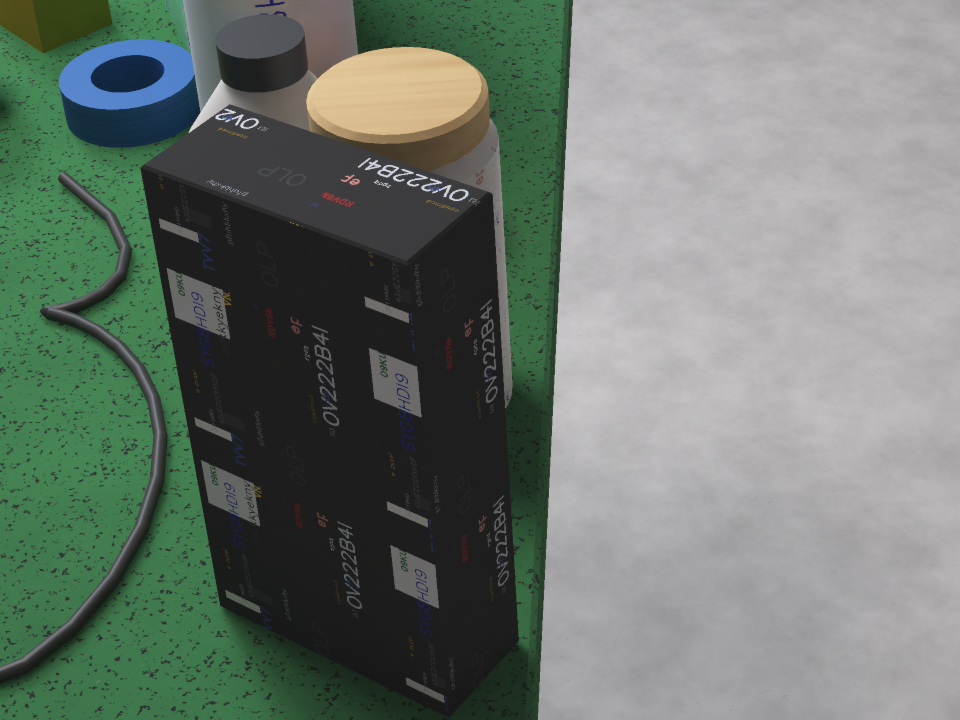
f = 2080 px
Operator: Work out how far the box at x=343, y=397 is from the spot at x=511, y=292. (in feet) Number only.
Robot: 0.8
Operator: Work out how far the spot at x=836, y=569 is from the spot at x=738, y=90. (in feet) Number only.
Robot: 2.5
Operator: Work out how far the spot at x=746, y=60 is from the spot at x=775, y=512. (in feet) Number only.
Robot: 2.5
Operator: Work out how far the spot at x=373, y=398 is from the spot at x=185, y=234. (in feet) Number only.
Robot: 0.2
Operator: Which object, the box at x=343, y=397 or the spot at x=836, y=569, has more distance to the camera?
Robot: spot at x=836, y=569
